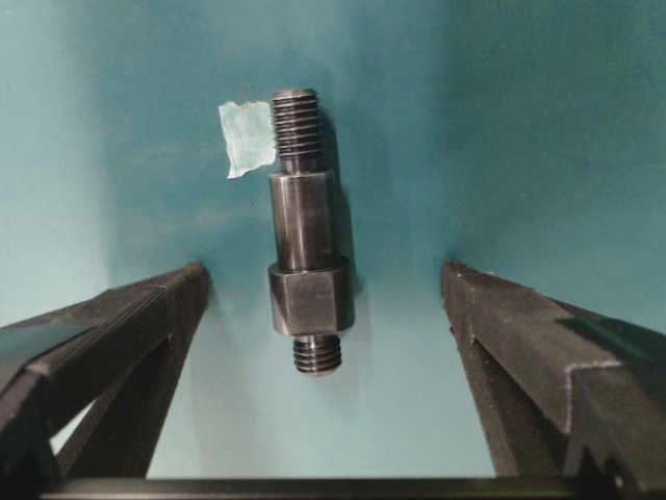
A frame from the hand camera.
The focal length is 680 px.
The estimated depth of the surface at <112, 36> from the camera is 0.155 metres.
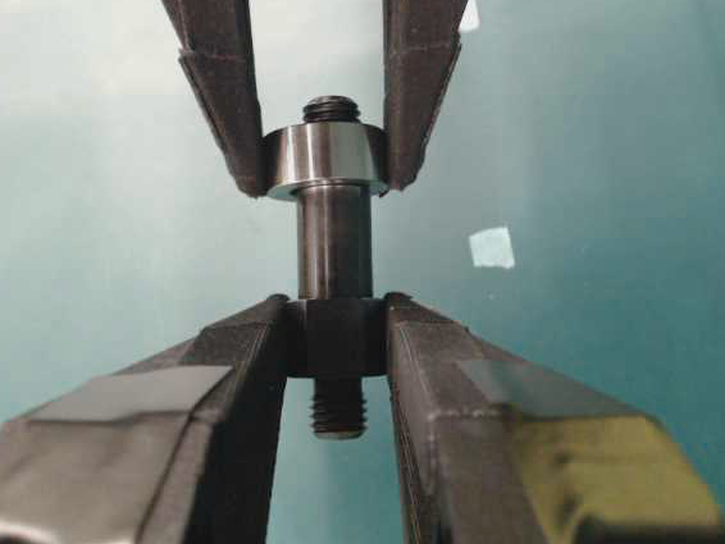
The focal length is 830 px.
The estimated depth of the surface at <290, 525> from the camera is 0.188 metres.
